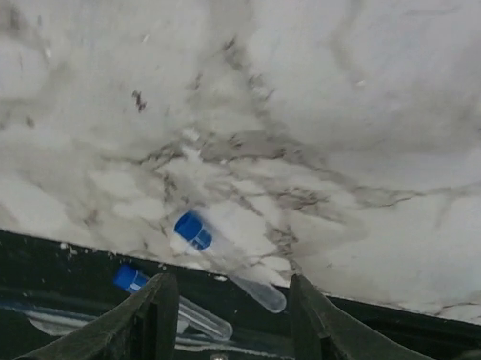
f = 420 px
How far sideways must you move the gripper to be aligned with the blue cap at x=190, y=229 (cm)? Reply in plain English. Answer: I need to move sideways to line up with the blue cap at x=190, y=229, and the move is 2.5 cm left.
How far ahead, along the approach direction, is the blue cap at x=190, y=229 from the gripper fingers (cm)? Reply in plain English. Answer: Measured along the approach axis, the fingertips are short of the blue cap at x=190, y=229 by 5.9 cm.
